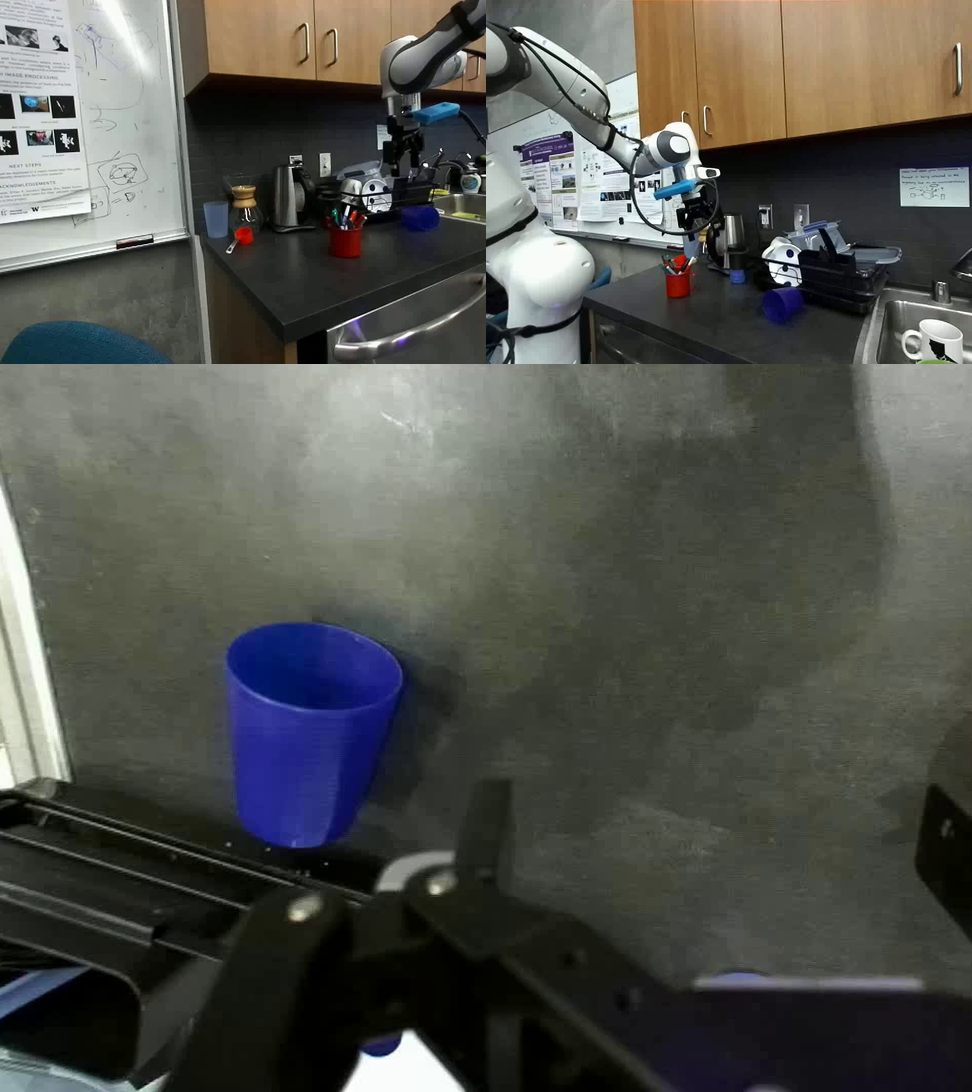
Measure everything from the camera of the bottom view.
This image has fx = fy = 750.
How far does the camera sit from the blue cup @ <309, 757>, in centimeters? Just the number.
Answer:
36.5
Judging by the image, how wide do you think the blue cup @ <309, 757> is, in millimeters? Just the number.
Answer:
75
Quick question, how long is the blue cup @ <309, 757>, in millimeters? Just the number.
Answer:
122
